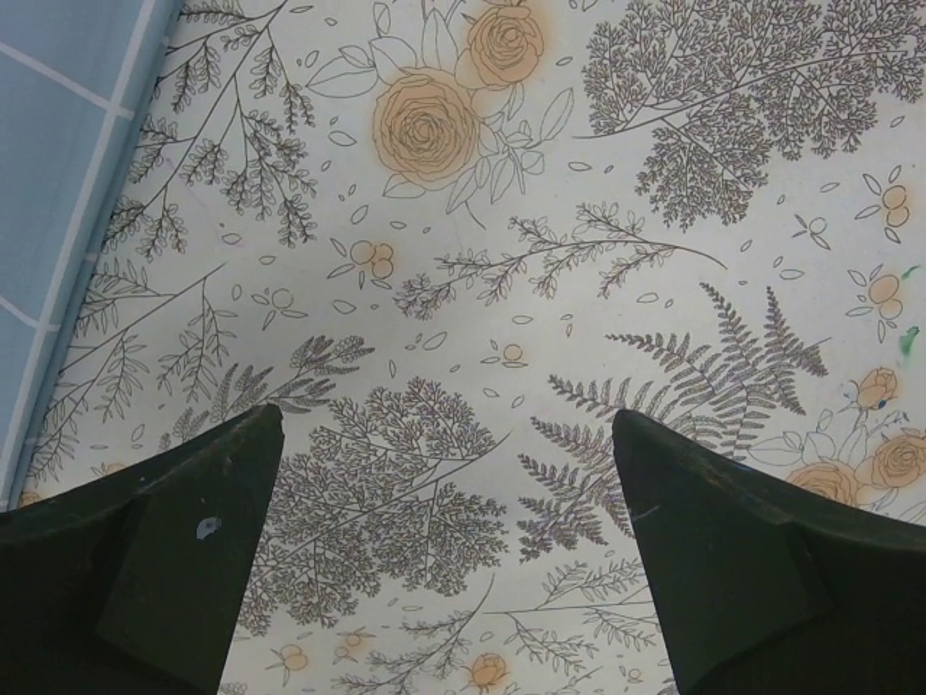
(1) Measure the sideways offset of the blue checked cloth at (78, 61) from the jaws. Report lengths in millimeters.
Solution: 124 millimeters left.
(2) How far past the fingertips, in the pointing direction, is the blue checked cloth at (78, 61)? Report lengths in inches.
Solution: Around 4.4 inches.
